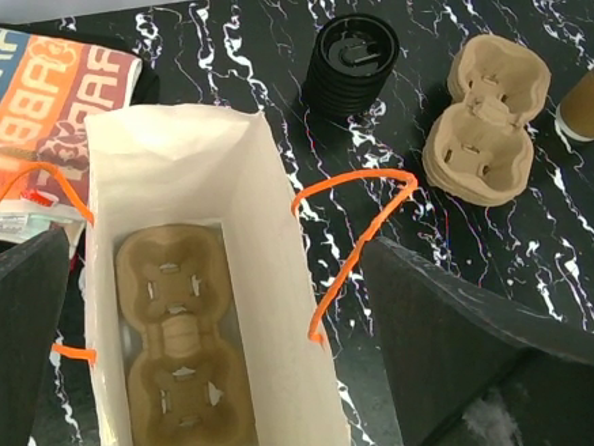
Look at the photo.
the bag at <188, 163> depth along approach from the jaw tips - 18cm
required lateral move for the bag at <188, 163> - left
